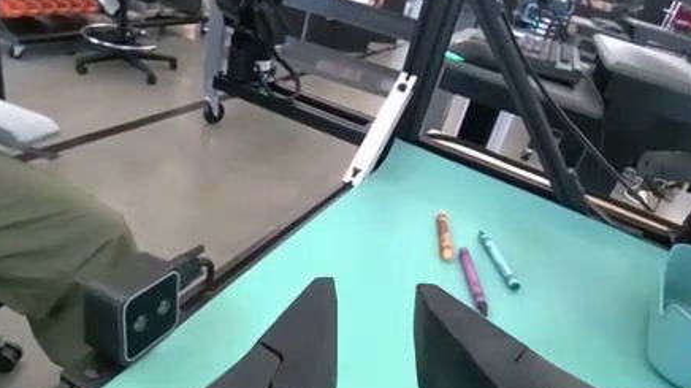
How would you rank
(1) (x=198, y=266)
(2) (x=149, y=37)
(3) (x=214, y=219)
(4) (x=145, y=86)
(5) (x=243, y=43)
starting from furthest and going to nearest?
(2) (x=149, y=37) > (4) (x=145, y=86) > (3) (x=214, y=219) > (5) (x=243, y=43) > (1) (x=198, y=266)

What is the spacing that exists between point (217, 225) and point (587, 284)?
1558 millimetres

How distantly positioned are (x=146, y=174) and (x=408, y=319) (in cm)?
191.0

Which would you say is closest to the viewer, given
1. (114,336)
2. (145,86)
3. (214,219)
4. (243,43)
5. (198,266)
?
(114,336)

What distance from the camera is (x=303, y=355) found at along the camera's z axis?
0.070 meters

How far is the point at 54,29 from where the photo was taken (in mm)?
3086

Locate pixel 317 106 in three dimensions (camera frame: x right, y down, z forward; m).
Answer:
(-0.039, -0.119, 0.711)

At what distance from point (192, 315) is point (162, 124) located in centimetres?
238.9

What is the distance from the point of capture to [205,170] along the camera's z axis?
2.231 m

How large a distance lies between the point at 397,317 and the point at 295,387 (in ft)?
1.068

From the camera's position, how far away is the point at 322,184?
236.1cm

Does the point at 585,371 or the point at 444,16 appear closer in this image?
the point at 585,371

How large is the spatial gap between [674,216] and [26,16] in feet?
11.437

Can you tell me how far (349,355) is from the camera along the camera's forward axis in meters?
0.331

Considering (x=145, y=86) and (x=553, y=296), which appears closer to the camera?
(x=553, y=296)

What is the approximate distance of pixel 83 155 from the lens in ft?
6.879

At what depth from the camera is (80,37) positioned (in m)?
3.186

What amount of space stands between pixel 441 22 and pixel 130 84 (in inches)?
106.68

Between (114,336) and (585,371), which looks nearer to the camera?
(114,336)

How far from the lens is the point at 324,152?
2.675 meters

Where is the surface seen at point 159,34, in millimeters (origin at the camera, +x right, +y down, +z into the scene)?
(-1323, -1132, 3659)

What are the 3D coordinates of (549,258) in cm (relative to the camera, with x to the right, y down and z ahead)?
(20.0, 6.4, 50.7)

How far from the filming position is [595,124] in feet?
3.047
